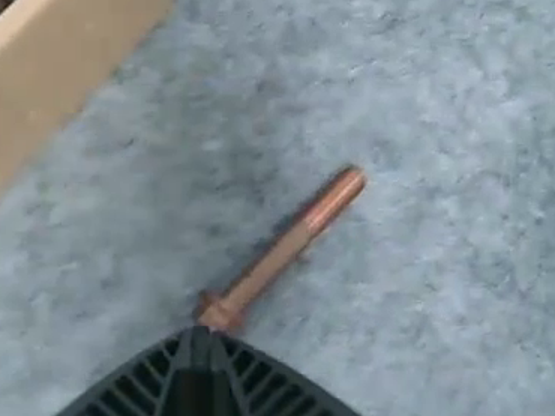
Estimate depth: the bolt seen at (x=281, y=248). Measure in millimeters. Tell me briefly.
224 mm, roughly.
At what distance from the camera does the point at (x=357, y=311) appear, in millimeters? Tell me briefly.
Somewhere near 232 mm.
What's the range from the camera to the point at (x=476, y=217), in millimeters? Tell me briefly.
244 mm from the camera.
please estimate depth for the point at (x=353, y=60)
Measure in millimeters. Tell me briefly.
The depth is 253 mm.
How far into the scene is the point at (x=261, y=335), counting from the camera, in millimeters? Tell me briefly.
Depth: 226 mm.
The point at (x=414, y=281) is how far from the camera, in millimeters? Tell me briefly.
That's 236 mm.
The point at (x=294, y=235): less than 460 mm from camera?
yes
